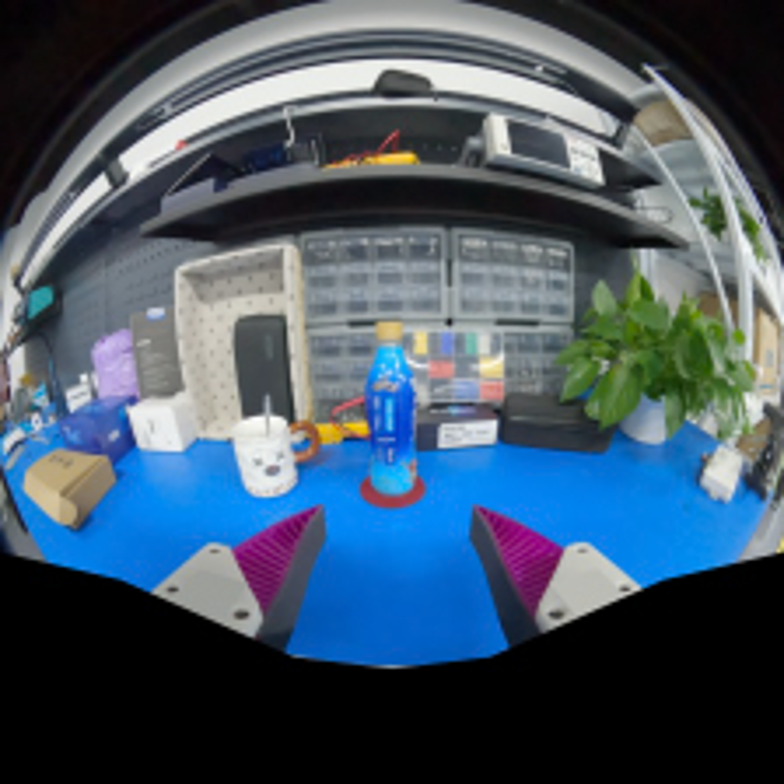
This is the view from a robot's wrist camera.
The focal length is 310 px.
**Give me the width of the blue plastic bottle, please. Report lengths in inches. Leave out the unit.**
2.3

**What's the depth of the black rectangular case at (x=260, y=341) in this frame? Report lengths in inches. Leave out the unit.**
19.1

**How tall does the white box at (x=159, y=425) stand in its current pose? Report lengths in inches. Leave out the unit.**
3.5

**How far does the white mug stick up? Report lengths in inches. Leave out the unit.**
3.7

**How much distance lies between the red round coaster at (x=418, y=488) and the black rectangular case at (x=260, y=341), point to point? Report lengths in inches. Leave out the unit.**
13.8

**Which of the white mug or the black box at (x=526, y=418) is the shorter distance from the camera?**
white mug

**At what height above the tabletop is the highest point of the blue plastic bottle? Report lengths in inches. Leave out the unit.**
8.3

